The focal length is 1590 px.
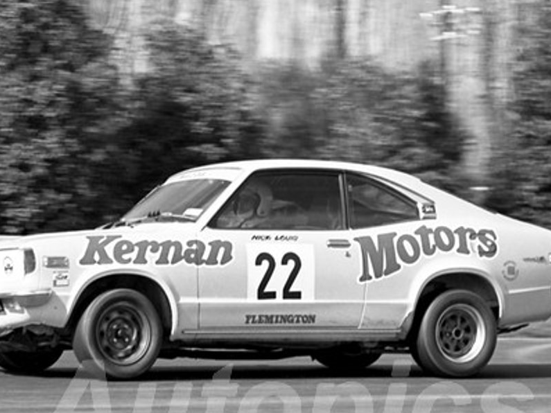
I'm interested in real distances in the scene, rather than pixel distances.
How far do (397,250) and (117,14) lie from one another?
13747 mm

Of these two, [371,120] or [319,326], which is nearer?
[319,326]

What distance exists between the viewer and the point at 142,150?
22342mm

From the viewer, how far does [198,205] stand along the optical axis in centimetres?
1095

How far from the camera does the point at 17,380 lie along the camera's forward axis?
1060 centimetres

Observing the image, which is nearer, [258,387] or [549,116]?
[258,387]

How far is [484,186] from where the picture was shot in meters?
23.6

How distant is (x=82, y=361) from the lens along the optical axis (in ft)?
33.8

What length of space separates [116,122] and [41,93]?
4.56 ft

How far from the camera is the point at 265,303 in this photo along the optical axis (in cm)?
1073

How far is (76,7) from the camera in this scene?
21901mm

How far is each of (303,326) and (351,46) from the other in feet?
48.1

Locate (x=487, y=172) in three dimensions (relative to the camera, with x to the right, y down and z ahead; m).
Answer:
(3.17, -0.50, 23.88)

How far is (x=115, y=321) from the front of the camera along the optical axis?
10.4m

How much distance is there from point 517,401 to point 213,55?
1382cm

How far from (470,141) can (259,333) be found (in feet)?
45.4

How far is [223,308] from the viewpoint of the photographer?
419 inches

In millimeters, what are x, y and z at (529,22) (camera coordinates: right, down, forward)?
(4035, -2921, 25383)

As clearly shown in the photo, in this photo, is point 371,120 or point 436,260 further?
point 371,120

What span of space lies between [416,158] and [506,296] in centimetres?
1169

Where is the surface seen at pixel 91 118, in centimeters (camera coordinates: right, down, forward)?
(-252, -121, 2171)
